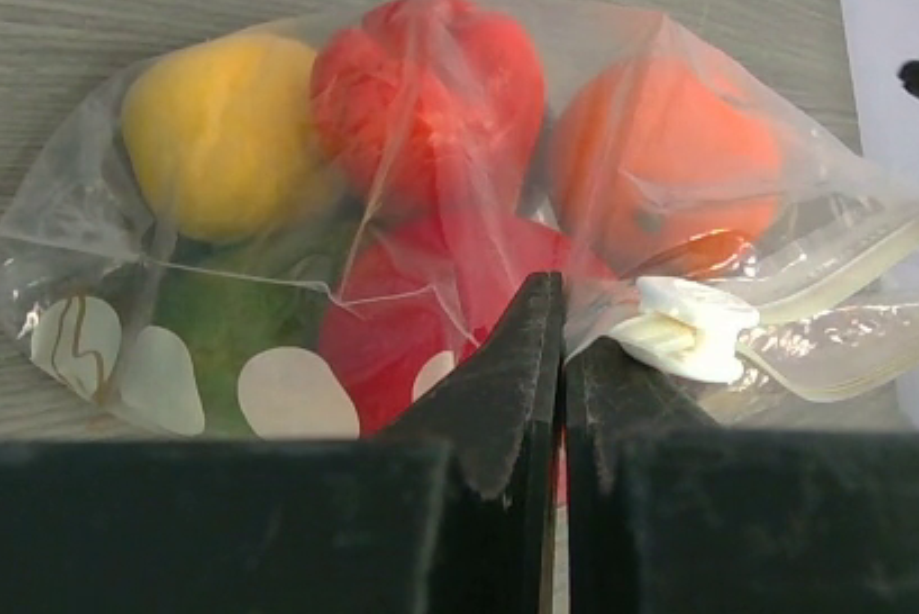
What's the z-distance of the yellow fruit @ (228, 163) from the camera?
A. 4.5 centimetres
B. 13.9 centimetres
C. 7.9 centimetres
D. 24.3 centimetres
D.
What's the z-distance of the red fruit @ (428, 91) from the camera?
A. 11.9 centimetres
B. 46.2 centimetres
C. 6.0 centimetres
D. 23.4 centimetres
D.
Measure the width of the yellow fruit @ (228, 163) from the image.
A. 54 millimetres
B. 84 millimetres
A.
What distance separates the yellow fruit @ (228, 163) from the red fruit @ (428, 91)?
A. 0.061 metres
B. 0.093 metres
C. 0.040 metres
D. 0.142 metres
A.
